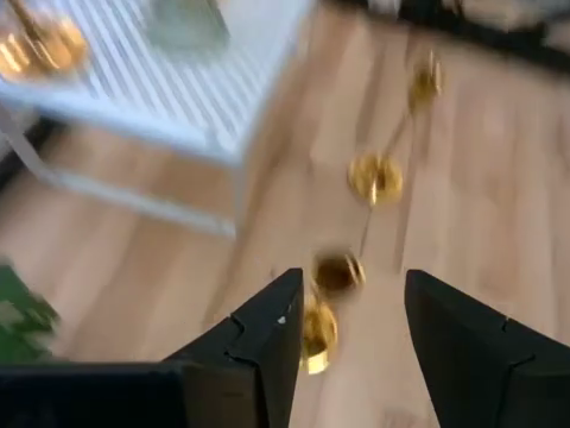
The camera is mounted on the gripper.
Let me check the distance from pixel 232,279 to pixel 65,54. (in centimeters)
23.1 cm
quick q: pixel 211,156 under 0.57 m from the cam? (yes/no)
yes
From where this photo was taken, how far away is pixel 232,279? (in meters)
0.383 m
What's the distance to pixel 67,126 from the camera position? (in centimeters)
45.2 cm
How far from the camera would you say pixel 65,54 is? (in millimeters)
308 mm
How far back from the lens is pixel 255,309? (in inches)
3.1 in
